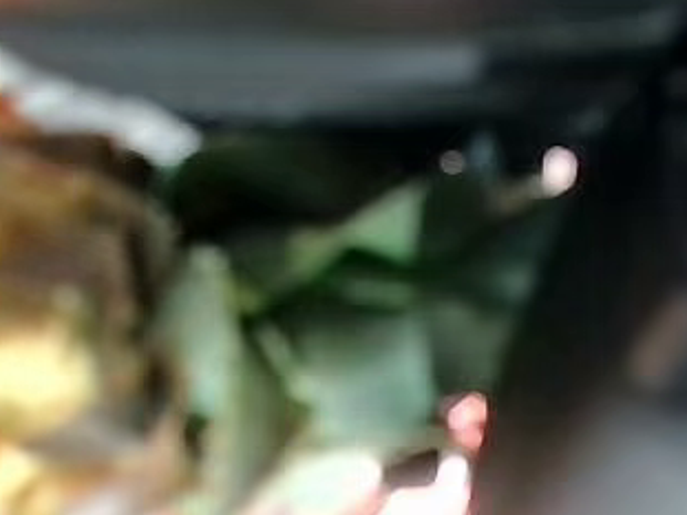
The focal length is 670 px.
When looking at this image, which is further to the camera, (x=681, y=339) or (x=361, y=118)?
(x=361, y=118)

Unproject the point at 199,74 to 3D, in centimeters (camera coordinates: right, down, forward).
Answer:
(-1.2, -1.6, 6.7)

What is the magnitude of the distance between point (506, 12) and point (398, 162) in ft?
0.154

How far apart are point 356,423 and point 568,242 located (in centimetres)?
5.6

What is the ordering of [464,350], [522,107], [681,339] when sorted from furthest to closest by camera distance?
[464,350]
[522,107]
[681,339]

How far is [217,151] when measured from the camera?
0.355 feet

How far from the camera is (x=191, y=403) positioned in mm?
99

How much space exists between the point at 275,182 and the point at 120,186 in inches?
0.84

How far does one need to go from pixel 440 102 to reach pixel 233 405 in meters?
0.055

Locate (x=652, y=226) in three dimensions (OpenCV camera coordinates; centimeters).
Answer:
(2.5, -0.3, 5.3)

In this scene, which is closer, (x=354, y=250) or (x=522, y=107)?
(x=522, y=107)

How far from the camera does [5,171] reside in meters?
0.100

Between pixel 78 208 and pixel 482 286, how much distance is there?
57mm

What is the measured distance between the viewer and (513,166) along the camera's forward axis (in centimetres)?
10.0

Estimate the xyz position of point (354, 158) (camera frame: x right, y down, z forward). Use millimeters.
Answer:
(2, -14, 102)

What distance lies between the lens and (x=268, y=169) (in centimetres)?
10.7

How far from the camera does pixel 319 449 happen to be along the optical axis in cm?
10.9

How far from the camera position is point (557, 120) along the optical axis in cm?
7.4

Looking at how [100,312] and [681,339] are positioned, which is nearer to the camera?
[681,339]

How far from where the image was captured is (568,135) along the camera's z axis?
7.5 cm

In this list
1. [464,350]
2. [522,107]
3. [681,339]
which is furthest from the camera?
[464,350]

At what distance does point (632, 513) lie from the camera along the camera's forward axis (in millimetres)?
61
